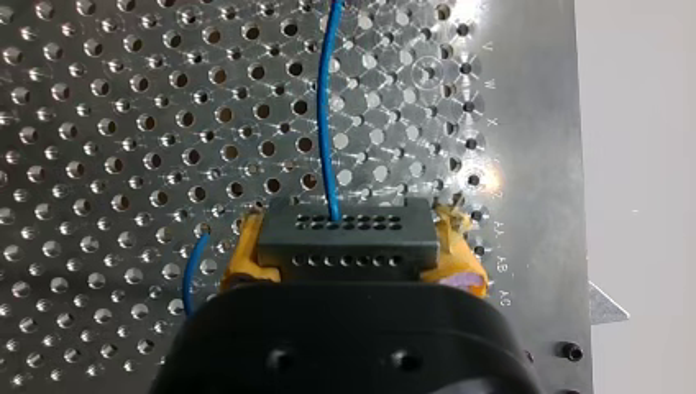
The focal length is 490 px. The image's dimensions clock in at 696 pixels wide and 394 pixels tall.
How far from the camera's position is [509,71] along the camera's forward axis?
0.267 m

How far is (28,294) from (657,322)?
361 millimetres

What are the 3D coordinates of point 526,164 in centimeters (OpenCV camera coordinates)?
(10.0, -2.1, 27.4)

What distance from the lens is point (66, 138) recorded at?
0.842 ft

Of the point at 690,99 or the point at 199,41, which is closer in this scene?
the point at 199,41

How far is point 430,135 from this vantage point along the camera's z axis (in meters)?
0.268

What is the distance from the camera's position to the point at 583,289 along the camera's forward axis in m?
0.285

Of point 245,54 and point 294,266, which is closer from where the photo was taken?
point 294,266

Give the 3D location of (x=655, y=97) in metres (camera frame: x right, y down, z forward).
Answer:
(0.175, -0.059, 0.278)

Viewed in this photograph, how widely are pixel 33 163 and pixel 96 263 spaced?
0.061m

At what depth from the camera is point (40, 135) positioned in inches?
10.06

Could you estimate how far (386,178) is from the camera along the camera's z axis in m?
0.270

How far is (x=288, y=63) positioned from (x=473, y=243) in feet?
0.466

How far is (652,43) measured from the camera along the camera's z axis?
274mm

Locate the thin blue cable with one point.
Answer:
[324, 107]

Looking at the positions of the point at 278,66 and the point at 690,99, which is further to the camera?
the point at 690,99

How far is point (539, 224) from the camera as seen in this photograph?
0.913 feet

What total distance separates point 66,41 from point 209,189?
4.02 inches

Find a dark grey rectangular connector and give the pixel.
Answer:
[345, 232]
